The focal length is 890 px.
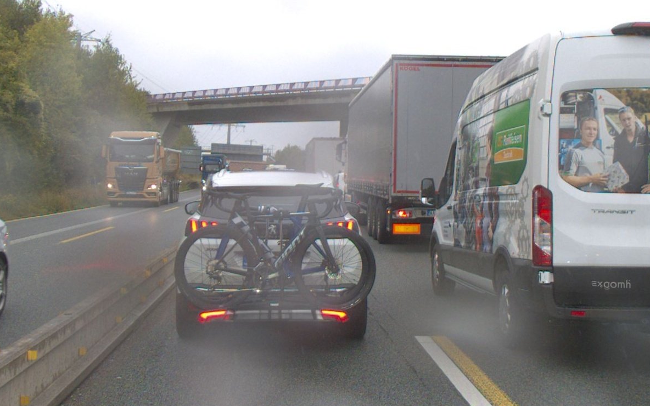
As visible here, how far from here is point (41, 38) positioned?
56.9 metres

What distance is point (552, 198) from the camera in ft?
23.6

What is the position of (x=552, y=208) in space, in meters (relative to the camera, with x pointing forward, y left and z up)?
(7.23, -1.85, -0.04)

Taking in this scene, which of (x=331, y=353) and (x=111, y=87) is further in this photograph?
(x=111, y=87)

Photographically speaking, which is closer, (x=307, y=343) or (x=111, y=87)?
(x=307, y=343)

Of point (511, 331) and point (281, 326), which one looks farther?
point (511, 331)

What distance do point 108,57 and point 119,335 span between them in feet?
205

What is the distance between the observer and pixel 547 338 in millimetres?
7664

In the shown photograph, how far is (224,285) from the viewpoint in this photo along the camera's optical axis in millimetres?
7703

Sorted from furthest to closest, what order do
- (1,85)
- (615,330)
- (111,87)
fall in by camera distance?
(111,87)
(1,85)
(615,330)

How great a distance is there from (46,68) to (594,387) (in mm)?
50155

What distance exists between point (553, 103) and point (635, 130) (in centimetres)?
67

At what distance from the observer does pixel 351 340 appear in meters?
7.12

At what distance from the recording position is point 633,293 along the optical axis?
706cm

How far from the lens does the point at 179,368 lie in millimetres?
7014

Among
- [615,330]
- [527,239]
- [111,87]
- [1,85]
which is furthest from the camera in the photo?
[111,87]

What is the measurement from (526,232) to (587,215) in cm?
64

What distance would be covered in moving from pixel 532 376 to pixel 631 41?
8.88ft

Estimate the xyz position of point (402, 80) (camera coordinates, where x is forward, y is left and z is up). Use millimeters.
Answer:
(18226, -1590, 2414)

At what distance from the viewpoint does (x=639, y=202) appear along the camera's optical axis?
280 inches

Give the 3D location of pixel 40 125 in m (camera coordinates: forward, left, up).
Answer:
(41.43, 13.33, 3.48)

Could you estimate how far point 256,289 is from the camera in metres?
7.11

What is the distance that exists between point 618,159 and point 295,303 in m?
2.83
